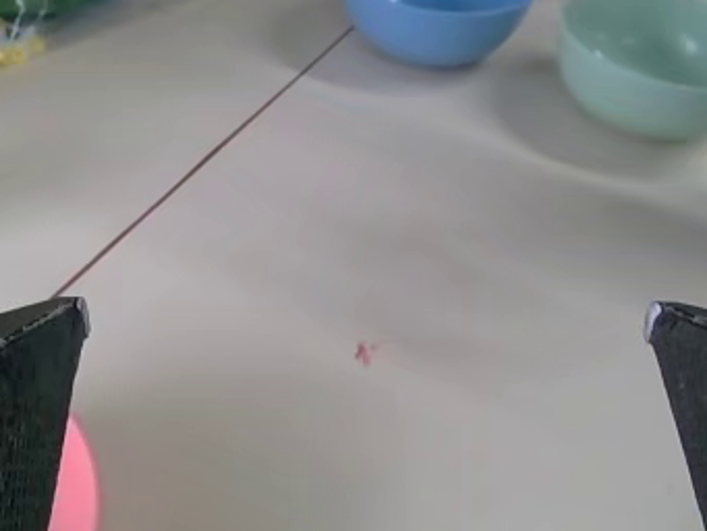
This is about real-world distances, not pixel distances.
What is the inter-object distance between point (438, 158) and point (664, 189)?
120 mm

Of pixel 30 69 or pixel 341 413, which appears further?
pixel 30 69

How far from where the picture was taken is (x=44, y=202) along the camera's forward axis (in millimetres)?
387

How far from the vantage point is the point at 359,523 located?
28.1 cm

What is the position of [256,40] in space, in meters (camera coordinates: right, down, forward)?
(-0.062, -0.144, 0.519)

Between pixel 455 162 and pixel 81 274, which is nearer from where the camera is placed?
pixel 81 274

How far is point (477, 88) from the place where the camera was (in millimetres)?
504

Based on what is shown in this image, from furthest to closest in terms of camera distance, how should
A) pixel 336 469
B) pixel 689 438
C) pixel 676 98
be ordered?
pixel 676 98, pixel 336 469, pixel 689 438

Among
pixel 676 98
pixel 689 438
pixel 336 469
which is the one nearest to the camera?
pixel 689 438

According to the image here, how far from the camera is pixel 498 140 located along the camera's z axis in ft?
1.526

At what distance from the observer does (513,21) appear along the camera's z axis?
48.1cm

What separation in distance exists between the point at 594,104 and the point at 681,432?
404mm

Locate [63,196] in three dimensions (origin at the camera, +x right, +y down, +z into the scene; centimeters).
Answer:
(-14.2, -3.4, 39.2)

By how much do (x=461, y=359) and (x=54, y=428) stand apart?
267 millimetres

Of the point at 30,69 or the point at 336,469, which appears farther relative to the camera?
the point at 30,69

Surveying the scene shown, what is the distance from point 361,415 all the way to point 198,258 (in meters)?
0.110

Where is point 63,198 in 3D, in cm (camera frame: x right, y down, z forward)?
(-14.2, -3.3, 39.0)

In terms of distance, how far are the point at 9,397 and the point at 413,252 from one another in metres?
0.321

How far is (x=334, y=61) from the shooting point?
51.1 cm

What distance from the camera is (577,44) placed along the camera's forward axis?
1.489 feet

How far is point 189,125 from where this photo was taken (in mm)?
446

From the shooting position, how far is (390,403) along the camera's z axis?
32.3 cm
